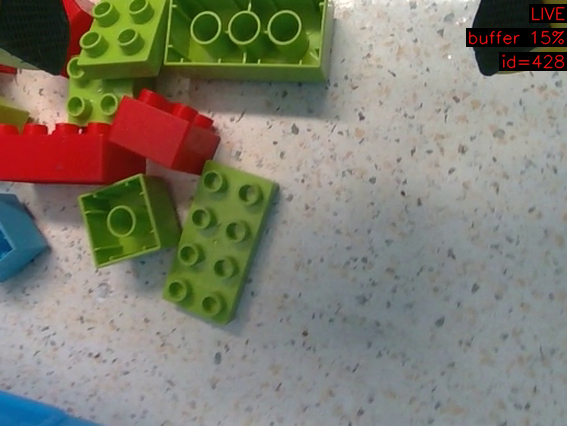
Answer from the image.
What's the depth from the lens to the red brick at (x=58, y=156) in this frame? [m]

0.170

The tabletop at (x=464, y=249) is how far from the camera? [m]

0.165

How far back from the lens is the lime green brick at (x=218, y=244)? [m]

0.178

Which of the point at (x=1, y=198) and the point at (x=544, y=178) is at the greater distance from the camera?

point at (x=1, y=198)

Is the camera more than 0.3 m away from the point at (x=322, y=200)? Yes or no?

no

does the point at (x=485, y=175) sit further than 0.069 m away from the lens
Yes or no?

yes

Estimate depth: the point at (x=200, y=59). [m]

0.177

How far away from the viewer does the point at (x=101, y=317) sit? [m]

0.202

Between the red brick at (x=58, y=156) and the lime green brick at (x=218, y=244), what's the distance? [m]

0.074

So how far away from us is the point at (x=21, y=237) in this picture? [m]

0.192

